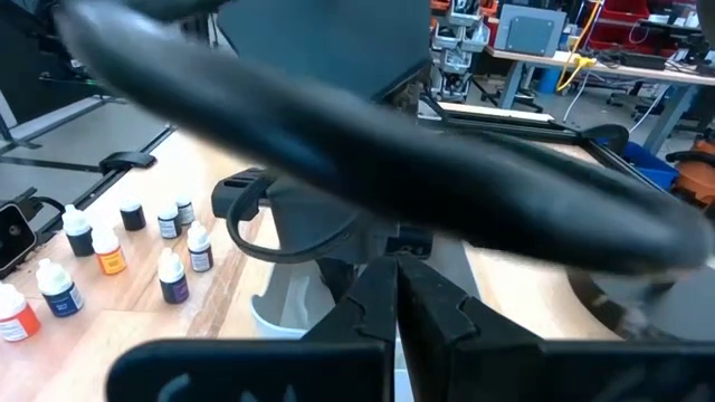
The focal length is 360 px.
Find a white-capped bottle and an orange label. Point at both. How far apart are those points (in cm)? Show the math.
White-capped bottle: at (78, 229), depth ≈ 30.8 cm
Orange label: at (113, 262), depth ≈ 30.4 cm
Gap in the image plane ≈ 4.3 cm
Depth gap = 30.8 − 30.4 = 0.4 cm
Distance = √(gap in the image plane² + depth gap²) = √(4.3² + 0.4²) = 4.3 cm
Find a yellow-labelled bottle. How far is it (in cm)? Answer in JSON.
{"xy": [105, 241], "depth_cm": 29.3}
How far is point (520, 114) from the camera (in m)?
0.775
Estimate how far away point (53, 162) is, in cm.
200.0
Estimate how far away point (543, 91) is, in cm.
354.4
